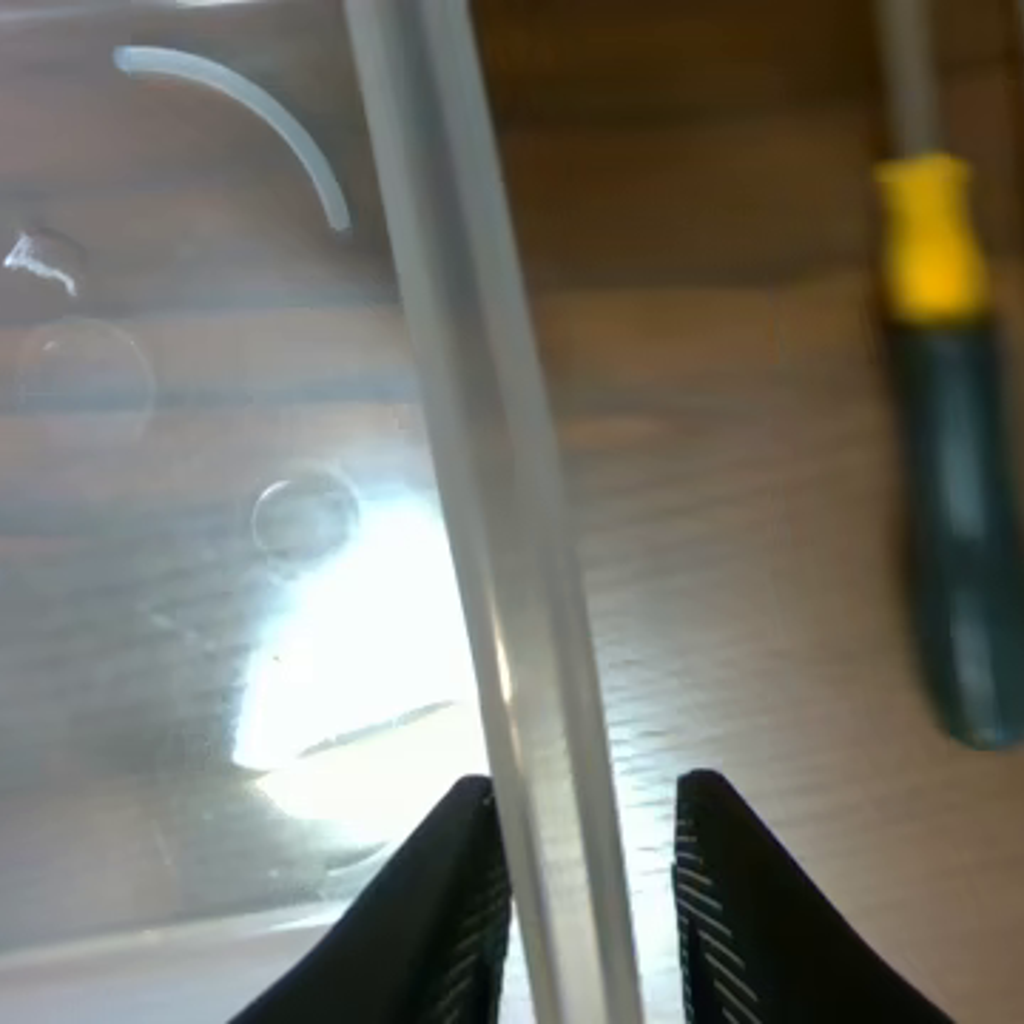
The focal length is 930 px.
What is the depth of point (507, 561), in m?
0.161
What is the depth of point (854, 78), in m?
0.142
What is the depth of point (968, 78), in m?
0.143
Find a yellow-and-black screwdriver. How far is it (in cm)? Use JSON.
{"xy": [968, 544], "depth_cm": 14.8}
